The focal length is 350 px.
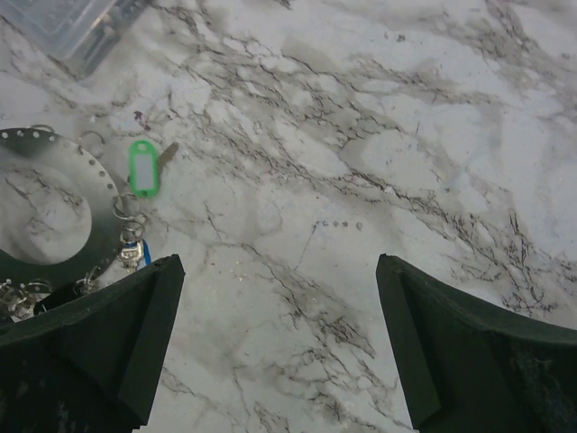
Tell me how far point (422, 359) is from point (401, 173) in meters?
0.210

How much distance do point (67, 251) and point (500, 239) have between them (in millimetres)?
367

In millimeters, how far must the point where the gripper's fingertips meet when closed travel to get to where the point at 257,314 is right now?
151

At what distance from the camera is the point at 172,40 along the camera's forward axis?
332 mm

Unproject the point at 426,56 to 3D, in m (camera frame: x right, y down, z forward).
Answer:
(0.115, -0.138, 0.298)

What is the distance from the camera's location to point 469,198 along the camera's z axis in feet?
0.910

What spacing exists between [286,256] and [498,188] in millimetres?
176

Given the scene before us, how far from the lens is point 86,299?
99mm

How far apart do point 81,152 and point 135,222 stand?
0.086 m

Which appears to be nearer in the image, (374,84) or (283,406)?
(283,406)

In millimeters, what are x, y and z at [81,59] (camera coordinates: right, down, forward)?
(-192, -146, 319)

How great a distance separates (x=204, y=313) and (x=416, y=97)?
9.93 inches

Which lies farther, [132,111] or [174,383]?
[132,111]

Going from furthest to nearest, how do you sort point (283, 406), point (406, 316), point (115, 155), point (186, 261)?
point (115, 155), point (186, 261), point (283, 406), point (406, 316)

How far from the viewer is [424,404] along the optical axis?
99 millimetres

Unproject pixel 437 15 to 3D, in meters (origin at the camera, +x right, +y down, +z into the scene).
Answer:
(0.127, -0.176, 0.302)

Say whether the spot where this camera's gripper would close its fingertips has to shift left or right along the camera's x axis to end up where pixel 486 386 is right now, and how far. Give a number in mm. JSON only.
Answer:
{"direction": "right", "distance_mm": 43}

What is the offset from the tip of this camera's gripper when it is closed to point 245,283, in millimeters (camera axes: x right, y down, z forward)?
(-32, 34, 142)

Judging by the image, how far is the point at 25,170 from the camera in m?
0.334

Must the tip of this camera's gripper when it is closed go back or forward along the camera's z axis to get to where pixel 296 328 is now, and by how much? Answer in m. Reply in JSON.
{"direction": "forward", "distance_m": 0.132}

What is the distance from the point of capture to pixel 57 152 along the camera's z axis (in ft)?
1.057

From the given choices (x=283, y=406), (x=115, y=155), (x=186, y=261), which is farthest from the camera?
(x=115, y=155)

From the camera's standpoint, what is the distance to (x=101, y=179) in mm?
320

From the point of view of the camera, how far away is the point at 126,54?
0.336 metres

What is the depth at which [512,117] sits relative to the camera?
28.2 cm

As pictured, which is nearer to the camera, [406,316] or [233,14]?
[406,316]

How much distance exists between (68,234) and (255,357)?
0.202m
